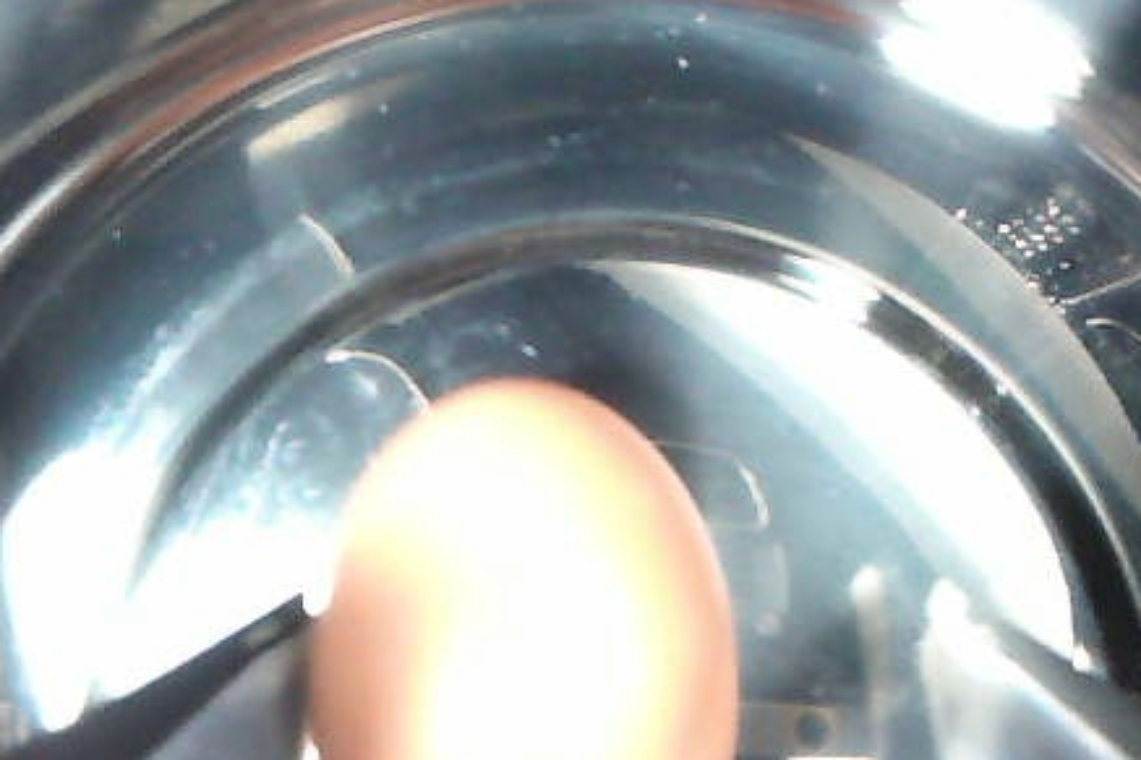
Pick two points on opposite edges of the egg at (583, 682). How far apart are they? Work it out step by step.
Real size ≈ 3.9 cm
Edges: (312, 682), (737, 682)
Apparent size = 737 - 312 = 425 px
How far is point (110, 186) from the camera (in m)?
0.134
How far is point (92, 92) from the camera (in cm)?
12.1
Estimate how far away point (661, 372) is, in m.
0.169
